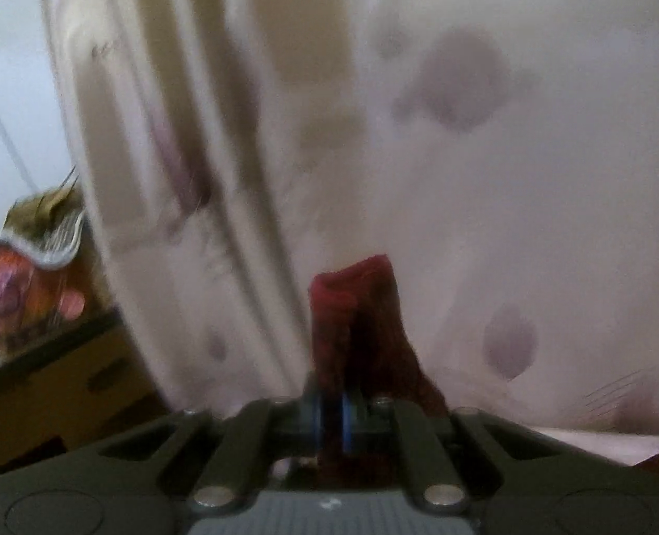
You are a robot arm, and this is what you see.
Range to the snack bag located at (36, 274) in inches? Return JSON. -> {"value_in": 24.3}
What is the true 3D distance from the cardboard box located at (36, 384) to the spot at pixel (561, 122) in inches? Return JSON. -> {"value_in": 33.9}
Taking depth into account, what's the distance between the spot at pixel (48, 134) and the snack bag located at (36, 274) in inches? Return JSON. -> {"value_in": 19.1}
